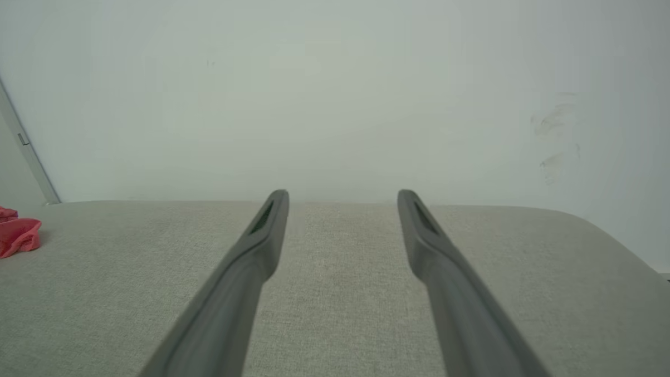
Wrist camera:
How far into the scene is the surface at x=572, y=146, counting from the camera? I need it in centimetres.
55.3 cm.

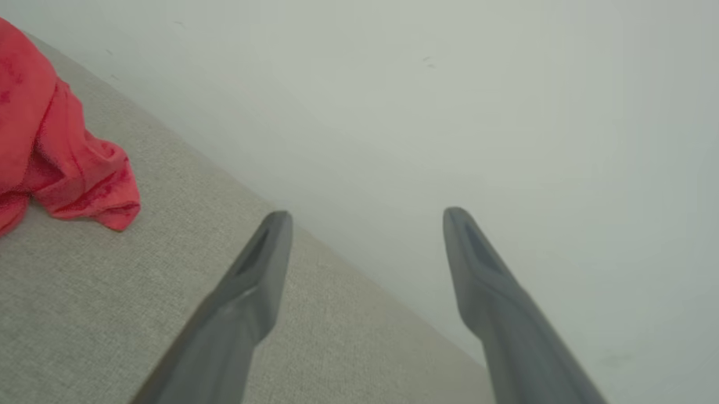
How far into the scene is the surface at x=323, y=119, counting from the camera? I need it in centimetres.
60.8 cm.

